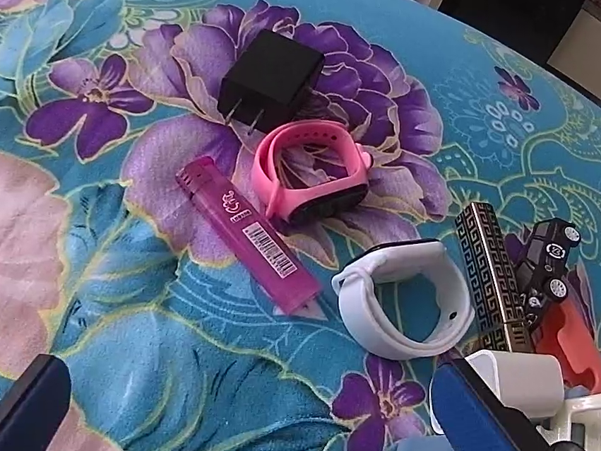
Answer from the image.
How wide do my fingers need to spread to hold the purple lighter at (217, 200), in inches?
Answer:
0.8
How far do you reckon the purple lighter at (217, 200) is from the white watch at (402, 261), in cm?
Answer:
8.0
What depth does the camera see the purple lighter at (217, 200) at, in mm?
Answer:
184
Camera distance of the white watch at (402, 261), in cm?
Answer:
15.8
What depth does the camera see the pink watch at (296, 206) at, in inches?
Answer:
7.2
